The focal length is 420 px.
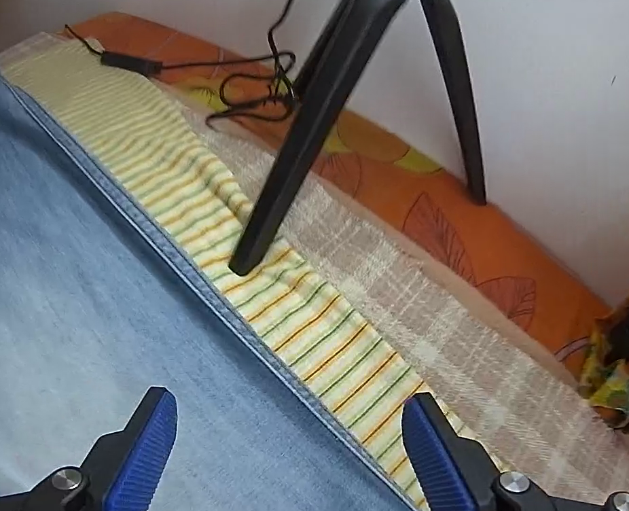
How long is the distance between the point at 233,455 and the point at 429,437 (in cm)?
8.9

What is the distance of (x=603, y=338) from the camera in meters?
0.206

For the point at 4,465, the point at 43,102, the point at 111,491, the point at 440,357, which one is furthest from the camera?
the point at 43,102

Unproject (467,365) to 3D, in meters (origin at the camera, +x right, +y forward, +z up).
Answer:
(0.073, 0.187, -0.050)

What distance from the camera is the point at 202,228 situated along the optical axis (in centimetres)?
21.0

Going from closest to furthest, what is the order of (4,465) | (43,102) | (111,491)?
(111,491)
(4,465)
(43,102)

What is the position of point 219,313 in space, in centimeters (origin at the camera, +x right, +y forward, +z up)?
(-4.0, 17.6, -2.4)

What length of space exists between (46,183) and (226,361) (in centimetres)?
15.8

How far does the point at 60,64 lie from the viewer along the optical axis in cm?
30.4

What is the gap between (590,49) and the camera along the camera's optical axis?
6.79 inches

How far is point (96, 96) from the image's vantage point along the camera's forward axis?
0.889 ft

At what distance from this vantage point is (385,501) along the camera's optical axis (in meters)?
0.143

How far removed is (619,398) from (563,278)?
0.089 metres

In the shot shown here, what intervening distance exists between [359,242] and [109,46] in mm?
299

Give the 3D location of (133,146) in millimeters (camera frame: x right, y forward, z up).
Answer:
(-110, 239, 69)

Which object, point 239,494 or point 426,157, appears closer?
point 239,494

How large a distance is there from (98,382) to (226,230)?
0.097 meters

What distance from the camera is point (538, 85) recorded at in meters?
0.207

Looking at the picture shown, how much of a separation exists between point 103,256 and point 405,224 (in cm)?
16.2

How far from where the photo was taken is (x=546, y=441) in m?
0.169

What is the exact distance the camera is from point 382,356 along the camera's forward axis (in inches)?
7.17

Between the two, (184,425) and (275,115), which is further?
(275,115)
